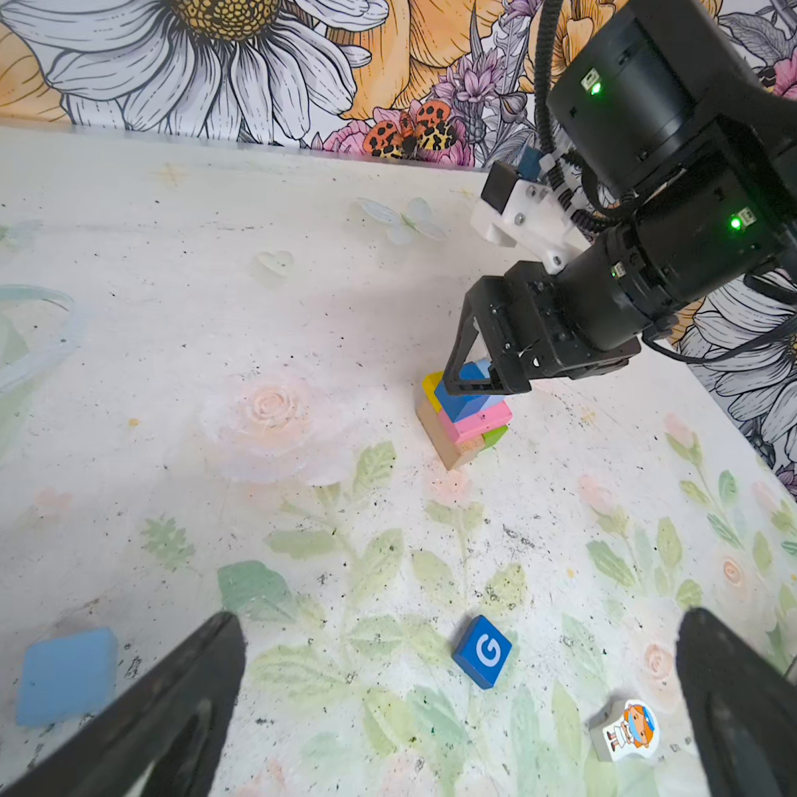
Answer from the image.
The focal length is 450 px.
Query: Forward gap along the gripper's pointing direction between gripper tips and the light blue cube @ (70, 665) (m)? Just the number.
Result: 0.072
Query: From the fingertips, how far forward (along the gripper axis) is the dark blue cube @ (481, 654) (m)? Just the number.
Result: 0.131
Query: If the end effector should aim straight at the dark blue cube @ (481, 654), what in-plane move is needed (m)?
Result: right by 0.014, down by 0.199
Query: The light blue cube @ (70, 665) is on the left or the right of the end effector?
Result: left
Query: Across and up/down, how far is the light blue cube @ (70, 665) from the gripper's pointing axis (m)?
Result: left by 0.181, down by 0.115
